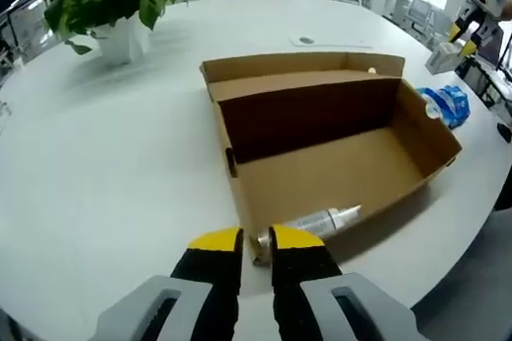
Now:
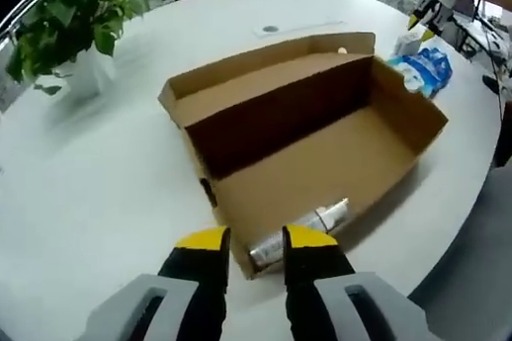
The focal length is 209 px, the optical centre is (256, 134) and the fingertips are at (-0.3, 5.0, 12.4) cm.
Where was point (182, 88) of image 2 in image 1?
[215, 74]
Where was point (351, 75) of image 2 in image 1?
[378, 93]
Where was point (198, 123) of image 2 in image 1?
[232, 100]
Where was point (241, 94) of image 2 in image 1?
[275, 85]
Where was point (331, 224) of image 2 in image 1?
[340, 226]
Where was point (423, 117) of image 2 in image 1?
[438, 142]
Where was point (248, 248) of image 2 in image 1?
[258, 235]
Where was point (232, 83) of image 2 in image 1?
[266, 78]
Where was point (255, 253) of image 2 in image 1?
[261, 241]
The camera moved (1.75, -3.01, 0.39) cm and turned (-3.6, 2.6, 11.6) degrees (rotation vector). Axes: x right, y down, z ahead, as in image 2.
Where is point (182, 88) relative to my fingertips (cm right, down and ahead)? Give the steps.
In image 1: (215, 74)
Lens distortion: small
Without the rotation = (215, 74) rotated by (3.6, -2.6, -11.6) degrees = (191, 70)
Shift in y = 70 - 88 = -18 px
Pixels from centre = 70 - 134 = -64 px
Depth = (focal length × move down - pixels from centre × move ahead) / shift = (209 × (-3.01) - (-64) × 0.39) / (-18) = (-629.09 - (-24.96)) / (-18) = -604.13 / (-18) = 33.6 cm
Right of the camera ≈ -12.7 cm
Down from the camera ≈ -7.9 cm
From the fingertips = (right, down, depth) - fingertips = (-12.7, -7.9, 33.6) - (-0.3, 5.0, 12.4) = (-12.4, -12.9, 21.2) cm
If I closed now, would that point be between the fingertips? no
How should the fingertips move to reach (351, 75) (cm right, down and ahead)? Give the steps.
In image 1: (378, 93)
Lens distortion: too large to triangulate
Depth by eye ≈ 27.4 cm
Right of the camera ≈ 13.8 cm
Down from the camera ≈ -8.6 cm
From the fingertips = (right, down, depth) - fingertips = (13.8, -8.6, 27.4) - (-0.3, 5.0, 12.4) = (14.1, -13.6, 15.0) cm
If I closed now, would that point be between the fingertips? no
